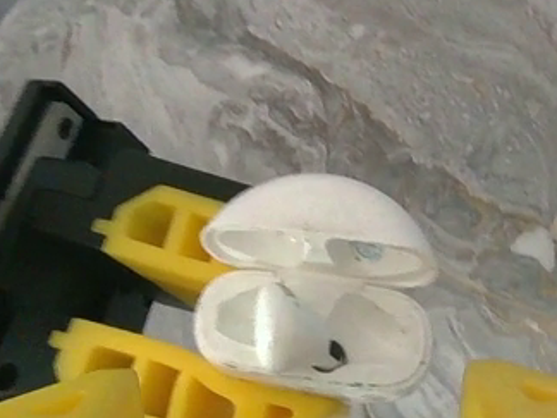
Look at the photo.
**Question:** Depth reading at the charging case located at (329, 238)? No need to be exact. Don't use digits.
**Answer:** one hundred twenty-eight millimetres

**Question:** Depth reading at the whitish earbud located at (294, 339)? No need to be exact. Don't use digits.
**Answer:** one hundred twenty-eight millimetres

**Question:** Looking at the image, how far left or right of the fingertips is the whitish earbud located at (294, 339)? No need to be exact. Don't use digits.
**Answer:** left one millimetre

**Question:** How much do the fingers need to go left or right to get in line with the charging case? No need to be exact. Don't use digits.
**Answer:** right six millimetres

